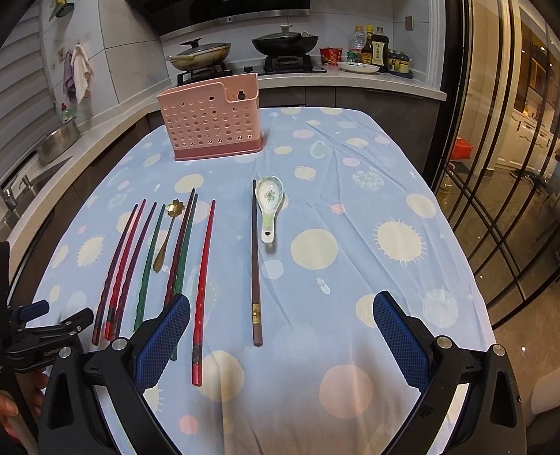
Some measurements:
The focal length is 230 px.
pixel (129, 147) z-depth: 70.3 centimeters
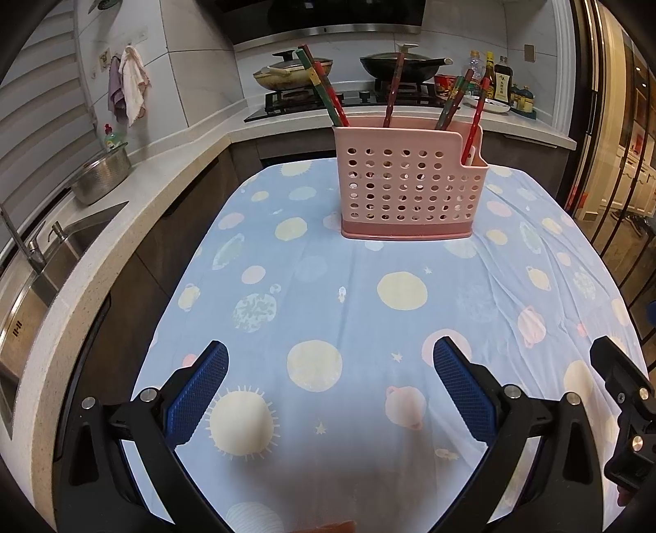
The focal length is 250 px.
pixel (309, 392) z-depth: 19.6 centimeters
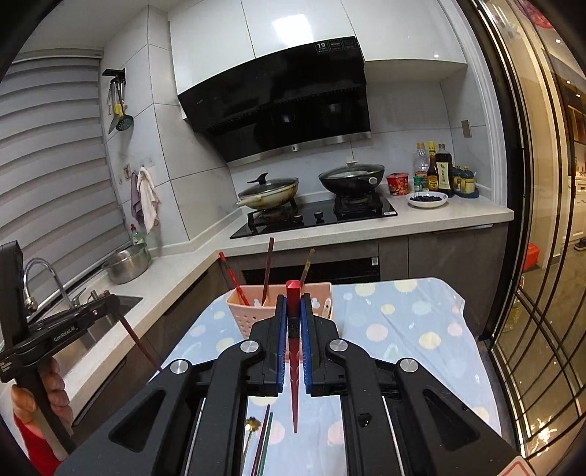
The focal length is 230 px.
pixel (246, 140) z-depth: 119.9 centimeters
